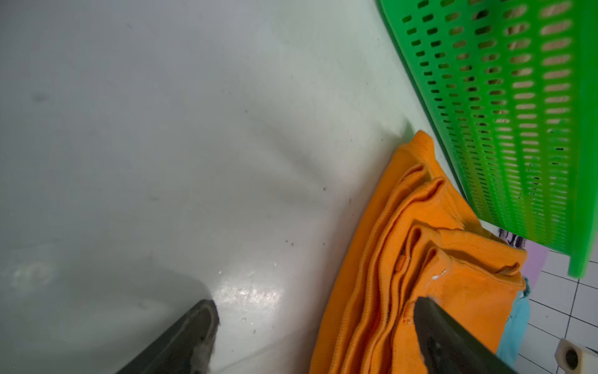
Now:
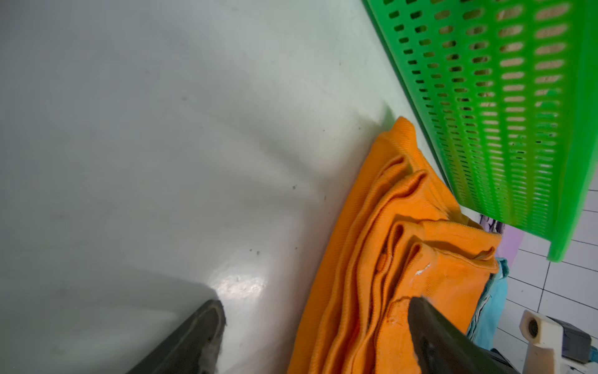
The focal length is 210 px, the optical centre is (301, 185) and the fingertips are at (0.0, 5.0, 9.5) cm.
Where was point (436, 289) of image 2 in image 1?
[453, 298]
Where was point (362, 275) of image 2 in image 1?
[383, 271]
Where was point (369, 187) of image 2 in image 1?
[391, 191]
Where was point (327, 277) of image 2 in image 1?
[351, 271]
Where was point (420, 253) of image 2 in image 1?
[437, 257]
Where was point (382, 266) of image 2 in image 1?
[400, 267]
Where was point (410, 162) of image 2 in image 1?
[429, 171]
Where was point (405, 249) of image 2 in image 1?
[422, 252]
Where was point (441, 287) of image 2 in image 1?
[458, 297]
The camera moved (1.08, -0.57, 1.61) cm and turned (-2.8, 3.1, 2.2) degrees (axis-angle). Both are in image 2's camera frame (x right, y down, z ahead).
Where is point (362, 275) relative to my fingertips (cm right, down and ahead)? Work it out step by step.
Same point in image 1: (383, 271)
Lens distortion: small
Corrected for the turn = (383, 271) rotated by (2.8, -3.1, -2.2) degrees = (372, 255)
Shift in y = 255 − 275 = -20 px
Pixels from centre = 255 − 185 = 70 px
Depth = (focal length × move down − pixels from centre × move ahead) ÷ shift = (210 × (-0.57) − 70 × 1.61) ÷ (-20) = (-119.7 − 112.7) ÷ (-20) = -232.4 ÷ (-20) = 11.6 cm
Right of the camera ≈ 3.4 cm
Down from the camera ≈ 4.7 cm
From the fingertips = (right, down, depth) − fingertips = (3.4, 4.7, 11.6) − (0.0, 5.0, 9.5) = (3.4, -0.3, 2.1) cm
Between the fingers? no
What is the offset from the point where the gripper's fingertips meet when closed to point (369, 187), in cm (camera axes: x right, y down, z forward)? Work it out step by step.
Same point in image 1: (391, 191)
Lens distortion: small
Corrected for the turn = (391, 191) rotated by (2.8, -3.1, -2.2) degrees = (378, 178)
Shift in x = 378 − 369 = 9 px, too small to triangulate
Depth ≈ 12.8 cm
Right of the camera = (x − centre x) × depth ÷ focal length = (369 − 301) × 12.8 ÷ 210 = 4.1 cm
Down from the camera = (y − centre y) × depth ÷ focal length = (187 − 185) × 12.8 ÷ 210 = 0.1 cm
From the fingertips = (right, down, depth) − fingertips = (4.1, 0.1, 12.8) − (0.0, 5.0, 9.5) = (4.1, -4.9, 3.3) cm
Between the fingers? no
